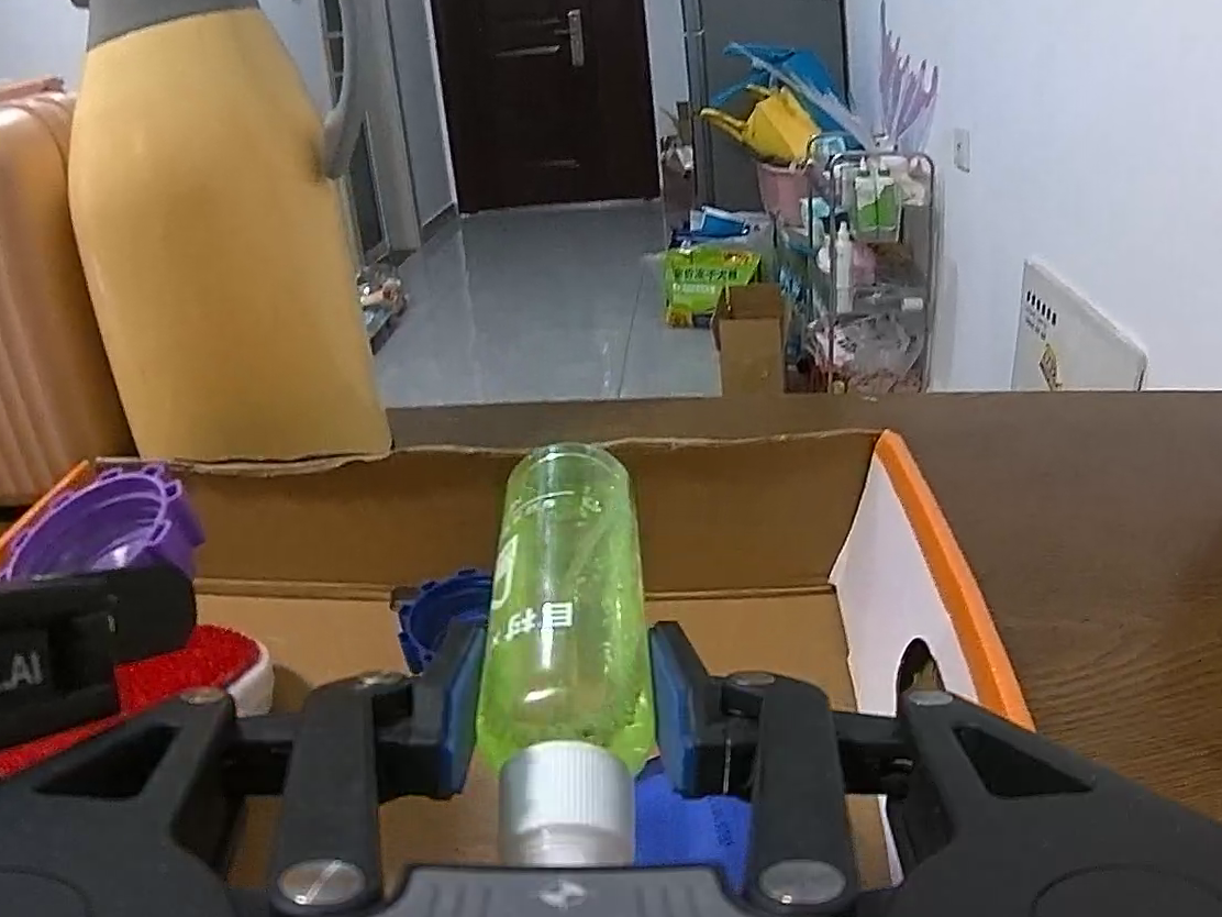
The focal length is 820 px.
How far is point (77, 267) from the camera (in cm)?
36.1
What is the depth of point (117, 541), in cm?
17.7
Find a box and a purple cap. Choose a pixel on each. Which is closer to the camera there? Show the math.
Box: pixel (750, 318), depth ≈ 193.7 cm
Purple cap: pixel (133, 517), depth ≈ 17.7 cm
Comparison: 17.7 < 193.7
Closer to the camera: purple cap
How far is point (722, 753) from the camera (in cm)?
9.5
